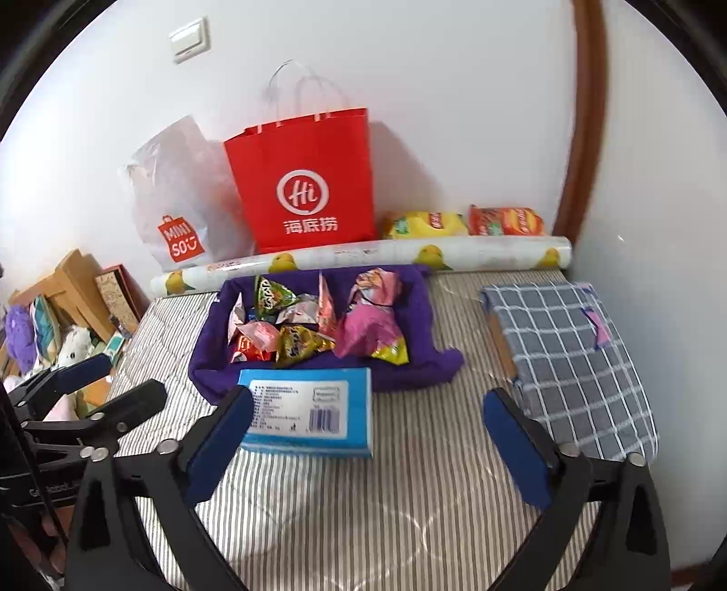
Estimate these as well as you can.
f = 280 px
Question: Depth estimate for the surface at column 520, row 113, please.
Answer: I'd estimate 40.1 cm.

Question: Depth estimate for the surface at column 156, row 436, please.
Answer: I'd estimate 29.4 cm.

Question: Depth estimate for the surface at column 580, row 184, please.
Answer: I'd estimate 45.2 cm.

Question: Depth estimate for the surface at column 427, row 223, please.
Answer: I'd estimate 51.4 cm.

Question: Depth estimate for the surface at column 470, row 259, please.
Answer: I'd estimate 45.4 cm.

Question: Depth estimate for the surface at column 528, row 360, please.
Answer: I'd estimate 30.8 cm.

